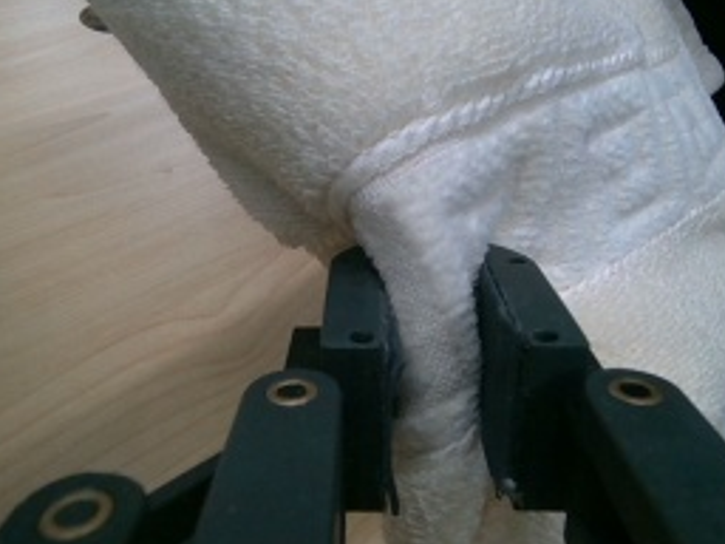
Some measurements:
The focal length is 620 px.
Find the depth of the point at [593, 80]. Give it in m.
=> Its depth is about 0.118 m.
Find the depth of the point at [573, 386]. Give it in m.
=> Its depth is about 0.076 m.
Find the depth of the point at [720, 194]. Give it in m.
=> Its depth is about 0.140 m.
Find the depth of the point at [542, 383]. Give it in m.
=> Its depth is about 0.076 m.
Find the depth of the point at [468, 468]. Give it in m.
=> Its depth is about 0.093 m.
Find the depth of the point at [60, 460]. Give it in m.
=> Its depth is about 0.220 m.
